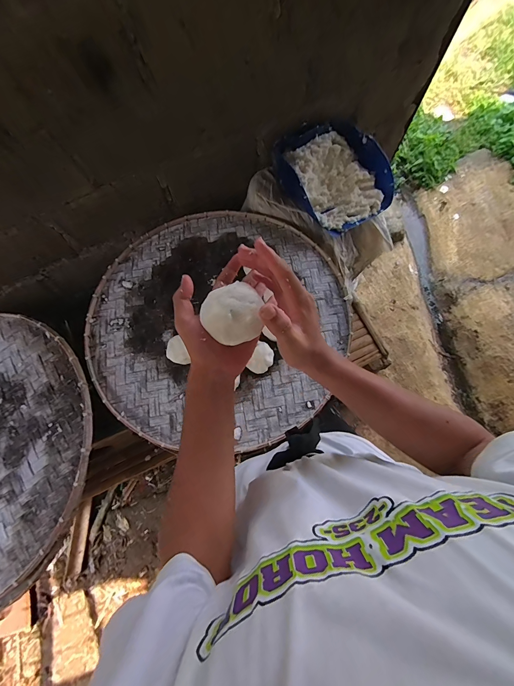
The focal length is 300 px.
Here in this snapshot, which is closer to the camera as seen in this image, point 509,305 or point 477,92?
point 509,305

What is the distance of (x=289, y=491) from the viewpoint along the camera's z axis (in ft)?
1.08

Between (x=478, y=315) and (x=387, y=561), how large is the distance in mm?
1622

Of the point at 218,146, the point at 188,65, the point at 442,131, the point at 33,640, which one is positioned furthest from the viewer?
the point at 442,131

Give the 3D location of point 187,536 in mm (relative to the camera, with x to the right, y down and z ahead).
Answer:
(-76, 212, 327)

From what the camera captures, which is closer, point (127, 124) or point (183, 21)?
point (183, 21)

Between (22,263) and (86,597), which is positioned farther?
(86,597)

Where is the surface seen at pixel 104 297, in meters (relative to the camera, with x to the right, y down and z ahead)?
(-0.435, -0.129, 0.848)

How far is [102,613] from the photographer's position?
1.13 meters

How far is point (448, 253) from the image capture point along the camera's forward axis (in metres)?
1.58

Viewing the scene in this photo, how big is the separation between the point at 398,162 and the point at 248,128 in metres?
1.24

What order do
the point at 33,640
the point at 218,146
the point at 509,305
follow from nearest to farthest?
the point at 218,146 → the point at 33,640 → the point at 509,305

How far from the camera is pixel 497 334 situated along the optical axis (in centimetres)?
140.2

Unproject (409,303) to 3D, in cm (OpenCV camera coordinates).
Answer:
(77.4, -20.1, 151.0)

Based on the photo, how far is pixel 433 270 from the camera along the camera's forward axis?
1600 mm

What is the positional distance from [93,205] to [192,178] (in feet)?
0.93

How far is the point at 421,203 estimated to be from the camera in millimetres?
1663

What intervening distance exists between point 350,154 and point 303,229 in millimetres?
260

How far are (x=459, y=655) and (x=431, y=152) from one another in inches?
81.83

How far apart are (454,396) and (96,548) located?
1.70 metres

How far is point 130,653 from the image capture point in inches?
8.59

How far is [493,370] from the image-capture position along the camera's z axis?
4.514 feet

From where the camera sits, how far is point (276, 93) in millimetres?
749
